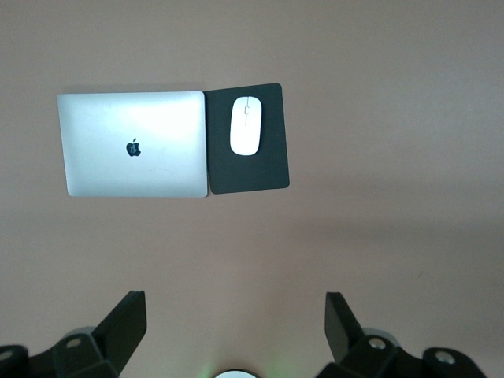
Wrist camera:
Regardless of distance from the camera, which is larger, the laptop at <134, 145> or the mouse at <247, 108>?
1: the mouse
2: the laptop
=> 2
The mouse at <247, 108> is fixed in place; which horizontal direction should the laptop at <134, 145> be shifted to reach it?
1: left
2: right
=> 2
